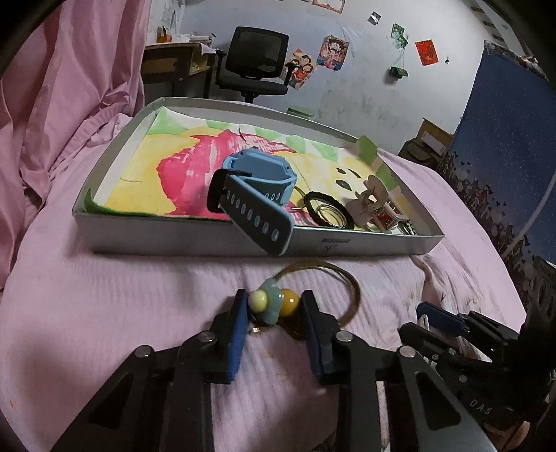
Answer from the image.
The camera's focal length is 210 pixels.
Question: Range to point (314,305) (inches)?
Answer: 4.0 inches.

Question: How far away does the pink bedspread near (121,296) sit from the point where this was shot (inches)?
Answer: 3.5 inches.

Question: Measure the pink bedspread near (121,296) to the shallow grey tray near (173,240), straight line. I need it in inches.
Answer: 1.7 inches.

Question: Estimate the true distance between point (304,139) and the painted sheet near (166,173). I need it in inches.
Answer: 9.3 inches.

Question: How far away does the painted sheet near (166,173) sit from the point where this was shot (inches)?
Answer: 6.5 inches.

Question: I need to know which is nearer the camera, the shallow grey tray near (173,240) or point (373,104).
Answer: The shallow grey tray near (173,240).

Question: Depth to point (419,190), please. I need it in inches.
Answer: 15.2 inches.

